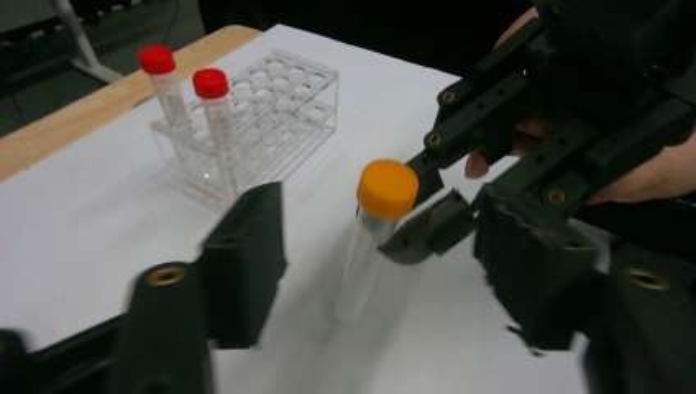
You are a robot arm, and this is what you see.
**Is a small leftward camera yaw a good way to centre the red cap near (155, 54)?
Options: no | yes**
yes

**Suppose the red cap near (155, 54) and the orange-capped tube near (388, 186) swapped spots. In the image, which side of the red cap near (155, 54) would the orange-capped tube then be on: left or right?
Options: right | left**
left

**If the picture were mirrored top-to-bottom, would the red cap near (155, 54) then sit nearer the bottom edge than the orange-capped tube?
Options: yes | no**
yes

